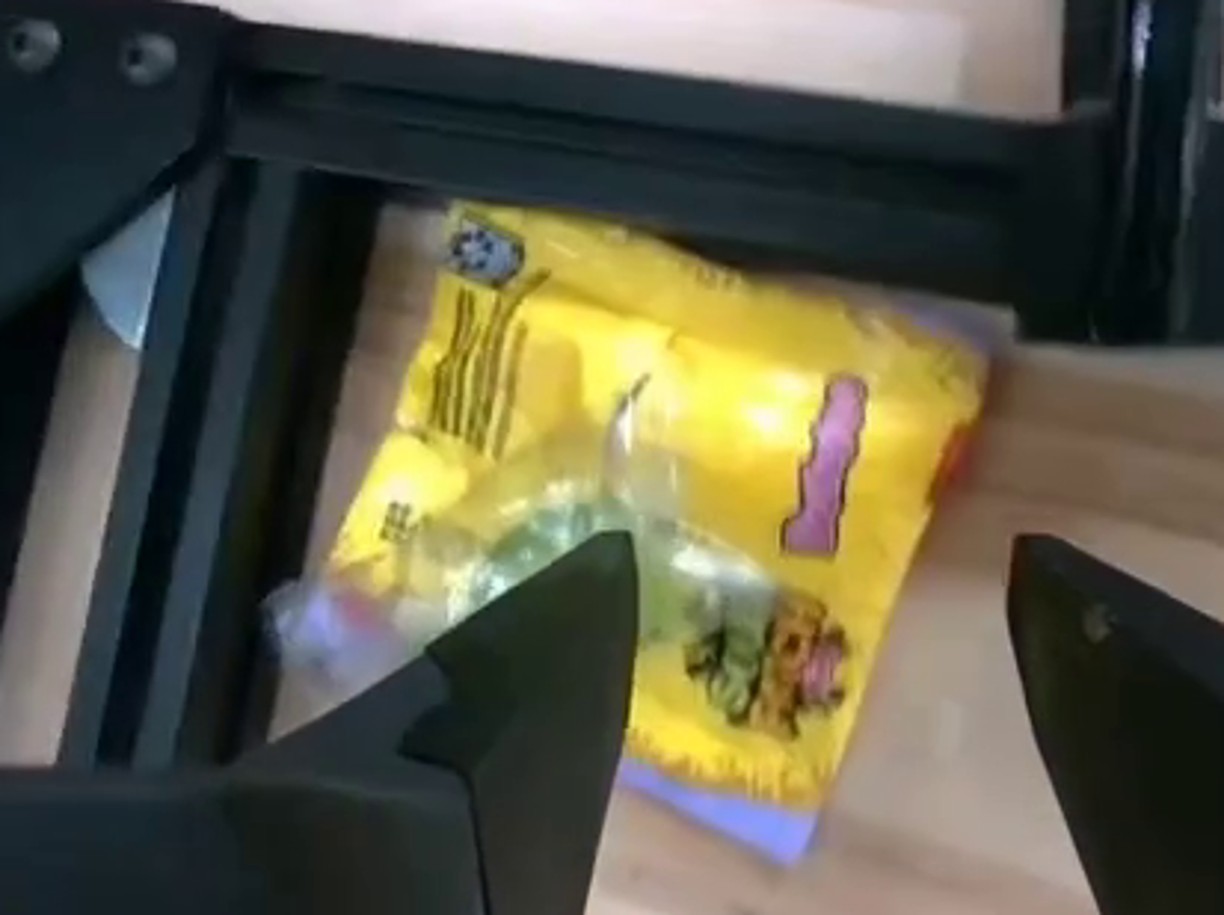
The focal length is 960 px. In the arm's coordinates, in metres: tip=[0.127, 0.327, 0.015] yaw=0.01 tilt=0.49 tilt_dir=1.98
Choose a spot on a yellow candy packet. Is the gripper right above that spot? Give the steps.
Yellow candy packet: at (680, 495)
Where the gripper would land: (849, 576)
Error right in the image ≈ -0.023 m
Error up in the image ≈ 0.011 m
Image right, in the arm's axes = (cos(yaw), sin(yaw)) = (cos(0.01), sin(0.01)) = (1.000, 0.010)
Image up, in the arm's axes = (-sin(yaw), cos(yaw)) = (-0.010, 1.000)
Move = error right × image right + error up × image up = -0.023 × (1.000, 0.010) + 0.011 × (-0.010, 1.000) = (-0.023, 0.011) m
Goal = tip + move = (0.127, 0.327) + (-0.023, 0.011) = (0.104, 0.338) m
Length of the move = √((-0.023)² + 0.011²) = 0.025 m
Lined up (within 0.02 m)? 0.025 ≥ 0.02, so no
